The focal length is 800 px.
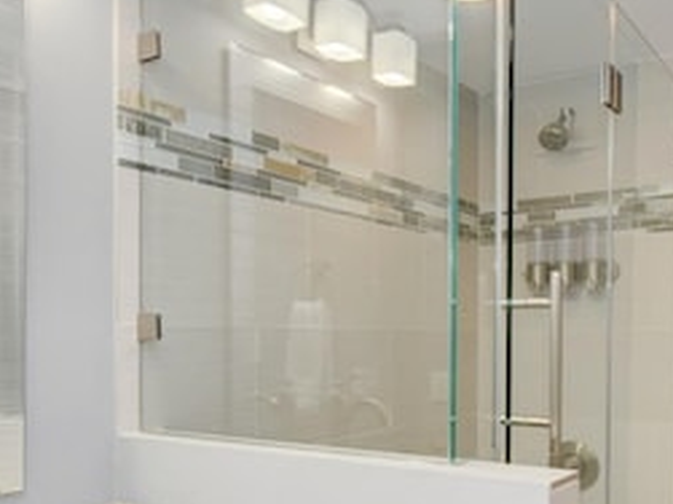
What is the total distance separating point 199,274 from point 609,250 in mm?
1080

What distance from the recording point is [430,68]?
5.07 ft

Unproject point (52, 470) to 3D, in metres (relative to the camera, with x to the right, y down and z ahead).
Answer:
(-0.55, 0.43, 1.54)

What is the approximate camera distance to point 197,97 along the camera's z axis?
5.82 ft

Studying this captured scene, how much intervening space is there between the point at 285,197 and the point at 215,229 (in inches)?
6.5

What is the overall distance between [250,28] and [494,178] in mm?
648

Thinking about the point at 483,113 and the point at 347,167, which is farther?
the point at 347,167

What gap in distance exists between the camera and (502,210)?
154 cm

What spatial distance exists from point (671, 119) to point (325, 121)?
1.34 m

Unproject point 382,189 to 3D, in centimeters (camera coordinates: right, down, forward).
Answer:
(10, -13, 176)

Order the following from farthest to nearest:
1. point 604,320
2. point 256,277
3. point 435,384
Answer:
point 604,320, point 256,277, point 435,384

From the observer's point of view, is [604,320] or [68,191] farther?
[604,320]

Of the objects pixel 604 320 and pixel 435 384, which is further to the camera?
pixel 604 320

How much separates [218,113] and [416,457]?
2.84 ft

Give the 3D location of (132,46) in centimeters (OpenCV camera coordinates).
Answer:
(-43, -43, 177)

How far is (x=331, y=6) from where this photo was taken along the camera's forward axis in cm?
177

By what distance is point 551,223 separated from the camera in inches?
70.9

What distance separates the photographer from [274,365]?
5.52 ft

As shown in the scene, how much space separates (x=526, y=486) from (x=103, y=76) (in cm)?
118

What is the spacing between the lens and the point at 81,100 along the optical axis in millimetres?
1672

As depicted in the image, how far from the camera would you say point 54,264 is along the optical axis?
1.59m

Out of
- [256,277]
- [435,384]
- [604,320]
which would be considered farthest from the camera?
[604,320]

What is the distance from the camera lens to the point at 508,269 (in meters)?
1.57
